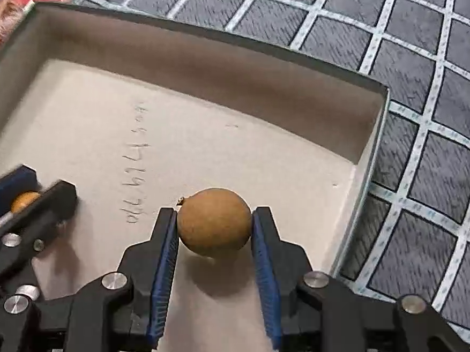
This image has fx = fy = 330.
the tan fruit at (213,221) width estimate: 25 millimetres
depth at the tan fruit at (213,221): 107 millimetres
